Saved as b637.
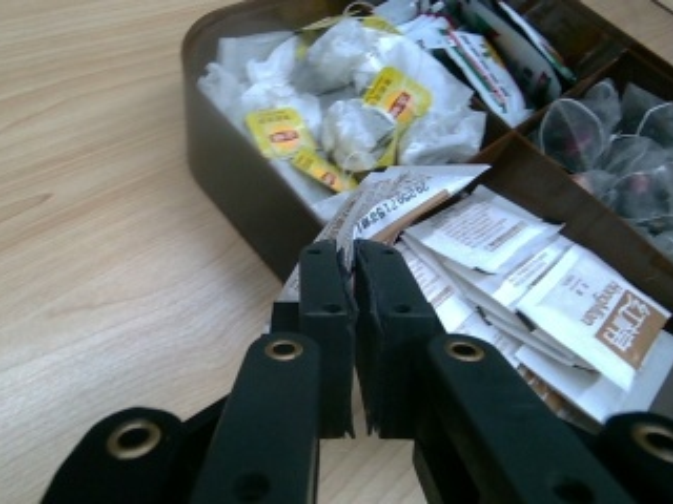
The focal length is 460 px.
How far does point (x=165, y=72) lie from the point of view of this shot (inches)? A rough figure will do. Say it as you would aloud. ten inches
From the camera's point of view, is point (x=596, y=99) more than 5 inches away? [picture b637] yep
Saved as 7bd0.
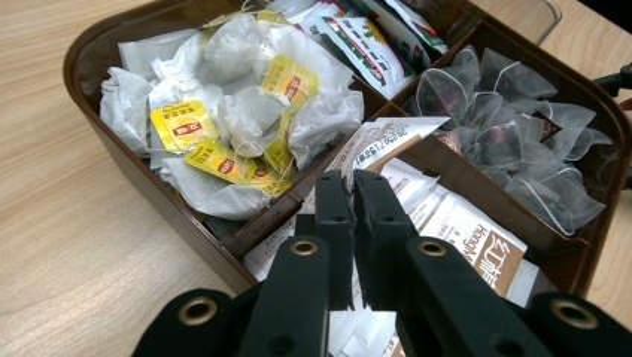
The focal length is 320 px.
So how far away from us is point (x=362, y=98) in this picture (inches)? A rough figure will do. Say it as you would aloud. eight inches
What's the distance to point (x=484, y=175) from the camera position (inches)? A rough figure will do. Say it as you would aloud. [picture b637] ten inches
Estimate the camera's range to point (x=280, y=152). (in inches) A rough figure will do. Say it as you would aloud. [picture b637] eight inches
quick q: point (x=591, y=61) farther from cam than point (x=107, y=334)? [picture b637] yep
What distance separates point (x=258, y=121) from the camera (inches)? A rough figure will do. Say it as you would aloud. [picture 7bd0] six inches
